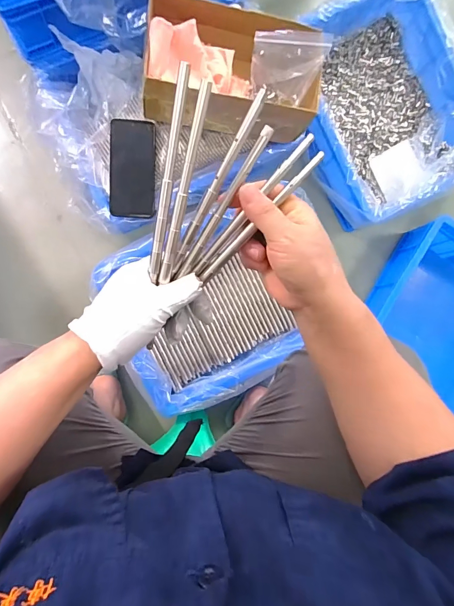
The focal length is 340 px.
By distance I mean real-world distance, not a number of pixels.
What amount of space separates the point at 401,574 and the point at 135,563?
6.01 inches

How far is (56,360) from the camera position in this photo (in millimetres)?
251

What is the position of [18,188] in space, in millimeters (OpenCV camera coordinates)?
(-436, -237, 693)

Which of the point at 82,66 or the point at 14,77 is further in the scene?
the point at 14,77

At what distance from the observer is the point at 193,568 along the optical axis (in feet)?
0.651

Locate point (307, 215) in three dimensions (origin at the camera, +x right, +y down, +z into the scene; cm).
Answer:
(6.1, -6.7, 26.7)

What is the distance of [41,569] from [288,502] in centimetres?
16.5

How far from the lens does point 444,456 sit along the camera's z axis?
27.3 centimetres

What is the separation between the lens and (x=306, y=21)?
0.690 m

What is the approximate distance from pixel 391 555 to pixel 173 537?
0.136m

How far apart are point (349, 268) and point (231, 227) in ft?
1.891

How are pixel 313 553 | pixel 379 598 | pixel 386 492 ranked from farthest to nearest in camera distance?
1. pixel 386 492
2. pixel 313 553
3. pixel 379 598

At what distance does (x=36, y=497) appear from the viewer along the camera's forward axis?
0.695ft

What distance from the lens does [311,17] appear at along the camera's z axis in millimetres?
686

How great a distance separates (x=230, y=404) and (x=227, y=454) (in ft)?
1.023

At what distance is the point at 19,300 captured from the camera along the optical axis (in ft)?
2.243

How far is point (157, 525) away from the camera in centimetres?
22.4

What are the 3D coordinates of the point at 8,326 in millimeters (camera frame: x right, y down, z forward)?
(-454, 51, 675)

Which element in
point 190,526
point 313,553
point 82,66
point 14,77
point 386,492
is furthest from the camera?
point 14,77

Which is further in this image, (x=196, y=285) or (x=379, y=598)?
(x=196, y=285)

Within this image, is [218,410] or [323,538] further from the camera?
[218,410]

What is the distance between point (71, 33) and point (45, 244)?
37.0 centimetres

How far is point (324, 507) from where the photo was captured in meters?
0.247
